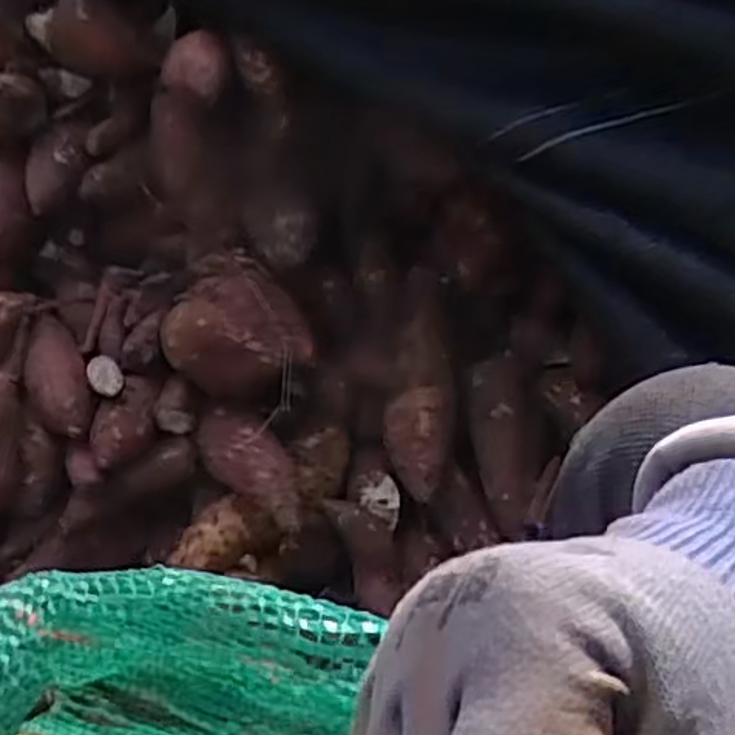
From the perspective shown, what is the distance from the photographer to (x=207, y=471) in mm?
711

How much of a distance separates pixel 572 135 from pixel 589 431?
26.3 cm

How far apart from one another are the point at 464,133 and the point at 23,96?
382 mm

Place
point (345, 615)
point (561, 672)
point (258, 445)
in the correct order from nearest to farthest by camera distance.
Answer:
point (561, 672), point (345, 615), point (258, 445)

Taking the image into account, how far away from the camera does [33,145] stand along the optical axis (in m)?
0.74

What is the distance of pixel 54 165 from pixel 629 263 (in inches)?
18.05

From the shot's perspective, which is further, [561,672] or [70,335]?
[70,335]

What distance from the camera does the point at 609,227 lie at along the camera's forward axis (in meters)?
0.56

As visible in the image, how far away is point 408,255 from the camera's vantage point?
766mm

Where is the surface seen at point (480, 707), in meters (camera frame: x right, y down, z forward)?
(0.021, 0.062, 0.166)

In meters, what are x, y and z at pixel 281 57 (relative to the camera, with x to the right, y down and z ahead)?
(-0.058, -0.208, 0.614)

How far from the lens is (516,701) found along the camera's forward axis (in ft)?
0.53

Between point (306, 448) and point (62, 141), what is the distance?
1.067ft

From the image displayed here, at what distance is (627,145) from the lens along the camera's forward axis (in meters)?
0.56

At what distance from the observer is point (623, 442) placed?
34.0cm

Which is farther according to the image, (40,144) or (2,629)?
(40,144)

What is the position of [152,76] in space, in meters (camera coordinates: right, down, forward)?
(-0.176, -0.238, 0.743)

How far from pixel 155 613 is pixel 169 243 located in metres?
0.53

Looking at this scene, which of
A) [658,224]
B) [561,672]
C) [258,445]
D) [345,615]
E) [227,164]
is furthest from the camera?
[227,164]

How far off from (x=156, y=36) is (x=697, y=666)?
0.71 m

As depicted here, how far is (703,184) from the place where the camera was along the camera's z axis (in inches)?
21.26

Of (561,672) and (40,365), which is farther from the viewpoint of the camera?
(40,365)

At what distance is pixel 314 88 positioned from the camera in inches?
23.86
